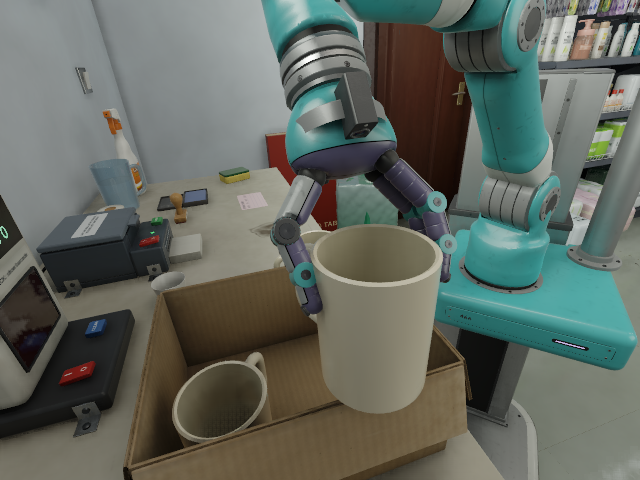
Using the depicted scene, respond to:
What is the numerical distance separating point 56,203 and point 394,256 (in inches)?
37.90

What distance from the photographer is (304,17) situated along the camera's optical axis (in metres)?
0.20

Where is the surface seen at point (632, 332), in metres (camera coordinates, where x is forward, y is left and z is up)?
(0.503, -0.472, -0.140)

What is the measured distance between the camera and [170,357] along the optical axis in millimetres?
378

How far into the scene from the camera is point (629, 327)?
0.51 m

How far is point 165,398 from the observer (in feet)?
1.08

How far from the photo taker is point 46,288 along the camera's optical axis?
17.93 inches

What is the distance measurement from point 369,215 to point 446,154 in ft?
4.28

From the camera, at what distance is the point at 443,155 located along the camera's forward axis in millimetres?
2755

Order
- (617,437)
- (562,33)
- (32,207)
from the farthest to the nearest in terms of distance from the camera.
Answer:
(562,33), (617,437), (32,207)

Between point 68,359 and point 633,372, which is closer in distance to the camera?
point 68,359

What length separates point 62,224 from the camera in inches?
26.66

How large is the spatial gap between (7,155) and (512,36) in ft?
3.03

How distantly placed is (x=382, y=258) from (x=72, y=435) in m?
0.42

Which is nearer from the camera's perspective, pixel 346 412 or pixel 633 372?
pixel 346 412

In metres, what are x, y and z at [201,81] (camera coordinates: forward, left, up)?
(1.760, 0.626, 0.838)

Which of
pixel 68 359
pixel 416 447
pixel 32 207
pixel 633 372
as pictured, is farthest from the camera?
pixel 633 372

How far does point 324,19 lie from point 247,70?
1.82m

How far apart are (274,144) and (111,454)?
1743 mm

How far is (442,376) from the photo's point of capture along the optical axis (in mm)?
281

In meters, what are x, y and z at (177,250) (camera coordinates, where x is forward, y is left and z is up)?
(0.721, 0.309, -0.023)

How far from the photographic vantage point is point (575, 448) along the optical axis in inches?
46.96
